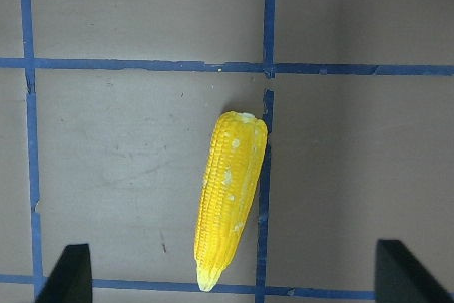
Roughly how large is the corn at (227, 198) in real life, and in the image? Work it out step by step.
Actual size ≈ 18.3 cm
Opposite edges: (209, 290), (244, 113)
Size in the image = √((244 − 209)² + (290 − 113)²) = 180 px
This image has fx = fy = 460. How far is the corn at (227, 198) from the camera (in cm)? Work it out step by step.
Depth = focal length × actual size / size in the image = 460 × 18.3 / 180 = 46.8 cm
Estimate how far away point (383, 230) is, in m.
0.480
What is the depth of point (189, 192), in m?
0.488
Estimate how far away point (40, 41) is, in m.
0.470
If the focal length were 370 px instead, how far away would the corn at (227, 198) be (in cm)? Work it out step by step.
Depth = focal length × actual size / size in the image = 370 × 18.3 / 180 = 37.6 cm
